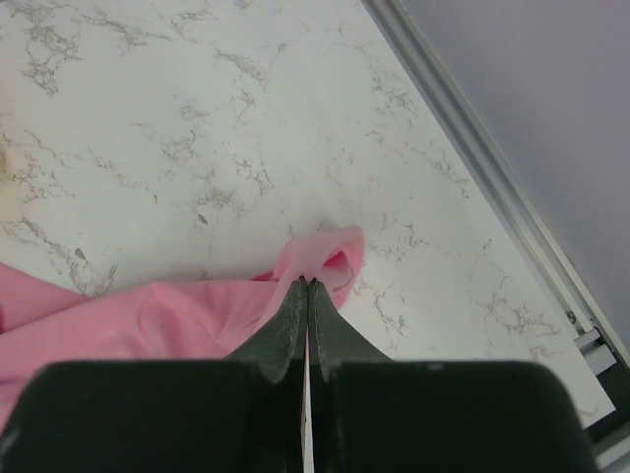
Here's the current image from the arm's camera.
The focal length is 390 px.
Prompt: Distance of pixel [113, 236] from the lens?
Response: 393mm

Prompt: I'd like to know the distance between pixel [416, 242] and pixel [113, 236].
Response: 313mm

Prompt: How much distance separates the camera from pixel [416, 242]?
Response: 399mm

